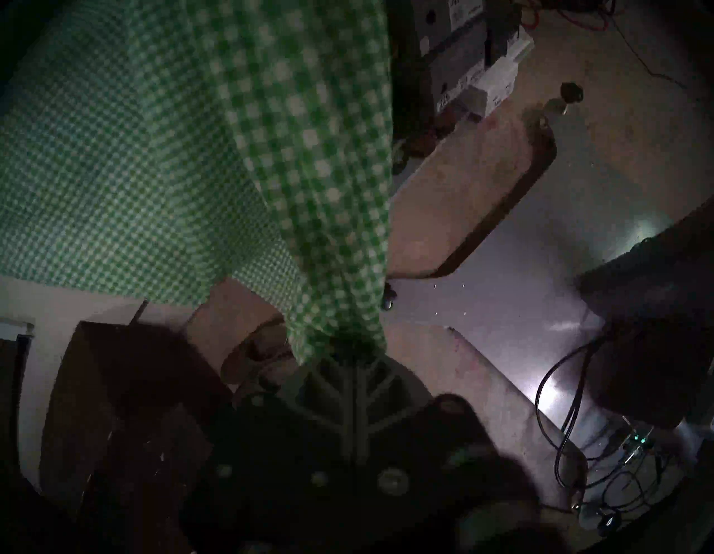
Please compute the straight-line distance between pixel 596,312 and pixel 407,99. I need it in cm. Format: JSON Answer: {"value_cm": 55.6}
Estimate the true distance between pixel 189,372 and pixel 456,178. I need it in cm. Format: JSON Answer: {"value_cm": 89.6}
Tell me if pixel 596,312 is nearer to the camera than 91 centimetres. Format: JSON Answer: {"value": true}
I'm wondering how far pixel 427,266 is from pixel 584,147. I need it in cm. Format: JSON Answer: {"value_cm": 47.5}
How much farther from the viewer is pixel 427,266 than pixel 407,99? I need it in cm. Format: JSON Answer: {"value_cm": 18.3}
Need to know if pixel 584,147 is further from the camera than pixel 189,372. Format: JSON Answer: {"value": false}
